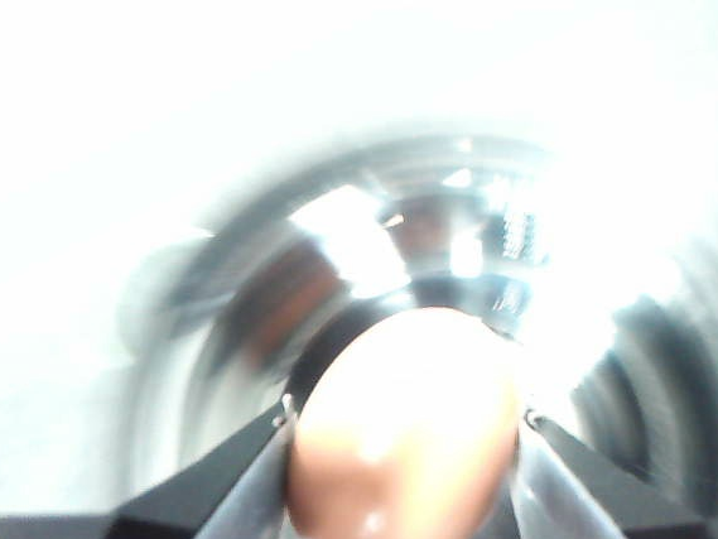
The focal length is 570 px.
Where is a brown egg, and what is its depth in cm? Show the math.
Location: (405, 438)
Edges: (305, 405), (494, 491)
Size in the image = √((494 − 305)² + (491 − 405)²) = 208 px
Real size ≈ 4.3 cm
Depth = focal length × real size / size in the image = 570 × 4.3 / 208 = 11.8 cm
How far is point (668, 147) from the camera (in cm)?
35.7
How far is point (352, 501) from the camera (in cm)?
10.6
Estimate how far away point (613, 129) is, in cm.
36.7
